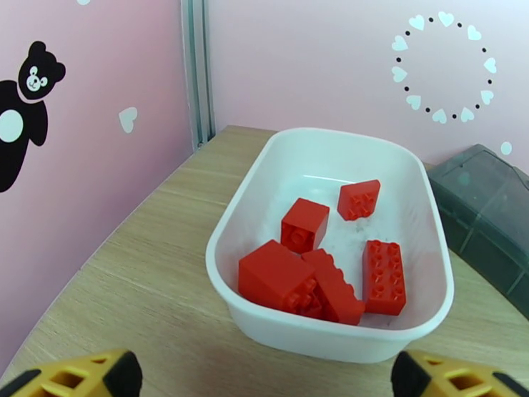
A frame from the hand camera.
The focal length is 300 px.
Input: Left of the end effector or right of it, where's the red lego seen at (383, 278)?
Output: right
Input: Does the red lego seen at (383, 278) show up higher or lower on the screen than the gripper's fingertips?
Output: higher
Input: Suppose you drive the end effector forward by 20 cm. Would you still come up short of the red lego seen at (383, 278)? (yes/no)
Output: no
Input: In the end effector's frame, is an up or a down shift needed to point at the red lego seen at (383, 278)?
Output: down
